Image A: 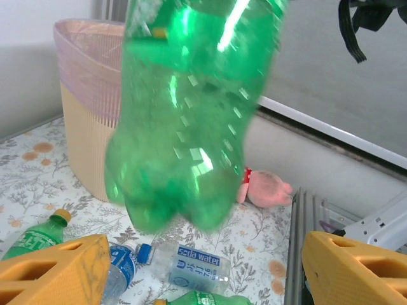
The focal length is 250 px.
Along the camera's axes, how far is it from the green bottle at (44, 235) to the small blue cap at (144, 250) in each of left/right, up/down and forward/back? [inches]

5.5 inches right; 1.7 inches down; 2.1 inches forward

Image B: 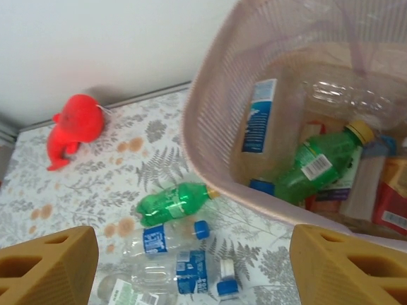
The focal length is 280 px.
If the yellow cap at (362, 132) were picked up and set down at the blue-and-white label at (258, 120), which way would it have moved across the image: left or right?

left

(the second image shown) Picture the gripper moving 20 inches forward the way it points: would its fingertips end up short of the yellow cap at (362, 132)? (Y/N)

N

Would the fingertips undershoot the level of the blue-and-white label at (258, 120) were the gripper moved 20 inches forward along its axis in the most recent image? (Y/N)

N

